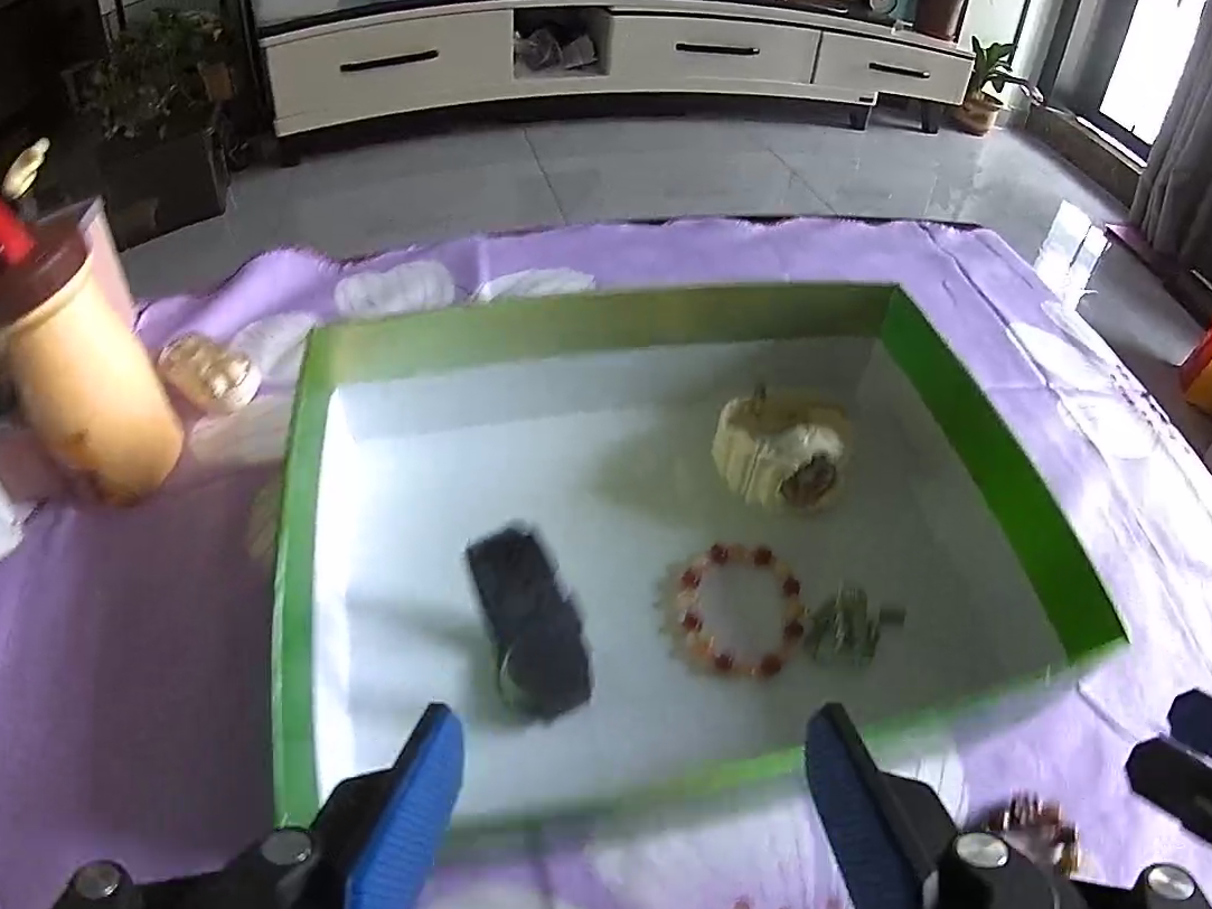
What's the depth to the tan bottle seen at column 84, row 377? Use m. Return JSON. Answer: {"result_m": 0.231}
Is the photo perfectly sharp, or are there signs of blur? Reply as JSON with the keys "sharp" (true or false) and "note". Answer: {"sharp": false, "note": "The objects on the table look blurred."}
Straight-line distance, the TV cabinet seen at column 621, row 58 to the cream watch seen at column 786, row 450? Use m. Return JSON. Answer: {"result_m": 1.659}
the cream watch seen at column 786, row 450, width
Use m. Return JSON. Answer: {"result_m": 0.059}
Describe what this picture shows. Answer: A gripper with blue-padded fingers is over a purple floral cloth, facing an open green-edged box that holds a dark object, a beaded bracelet, a small greenish item and a cream-coloured object, with a long white cabinet in the background.
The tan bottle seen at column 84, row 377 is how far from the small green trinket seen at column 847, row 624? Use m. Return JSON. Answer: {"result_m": 0.353}
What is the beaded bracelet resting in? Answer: The open green-edged box
